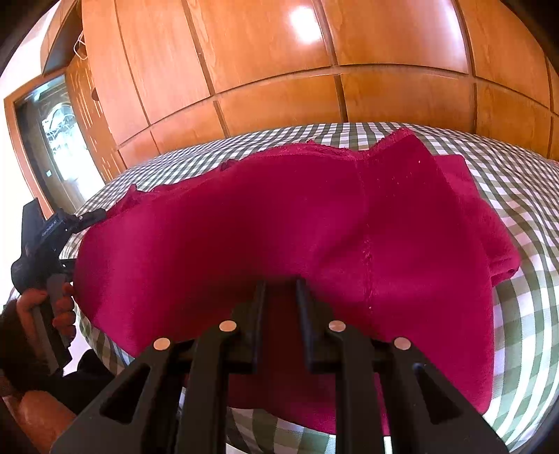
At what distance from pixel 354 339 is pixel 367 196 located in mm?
106

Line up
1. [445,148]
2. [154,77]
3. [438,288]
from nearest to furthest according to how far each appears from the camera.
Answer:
[438,288] → [445,148] → [154,77]

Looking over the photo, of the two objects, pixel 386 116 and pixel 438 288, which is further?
pixel 386 116

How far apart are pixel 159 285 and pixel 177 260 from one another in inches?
0.93

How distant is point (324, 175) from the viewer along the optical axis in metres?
0.16

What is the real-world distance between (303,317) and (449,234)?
106 millimetres

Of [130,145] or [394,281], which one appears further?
[130,145]

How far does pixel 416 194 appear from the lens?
0.13 metres

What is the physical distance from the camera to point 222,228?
0.477 ft

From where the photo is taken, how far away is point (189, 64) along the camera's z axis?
1.652 feet

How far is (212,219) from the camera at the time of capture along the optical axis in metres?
0.15

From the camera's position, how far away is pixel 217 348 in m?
0.06

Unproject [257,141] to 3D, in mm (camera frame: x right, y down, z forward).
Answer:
(-53, -218, 464)

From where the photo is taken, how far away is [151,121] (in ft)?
2.35

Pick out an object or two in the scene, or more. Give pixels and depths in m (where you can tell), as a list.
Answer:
- bed (516, 195)
- red garment (297, 227): 0.142 m

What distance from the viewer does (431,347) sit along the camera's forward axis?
3.34 inches

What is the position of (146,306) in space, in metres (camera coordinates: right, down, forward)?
(-0.099, 0.052, 0.133)

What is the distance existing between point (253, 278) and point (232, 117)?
641 millimetres
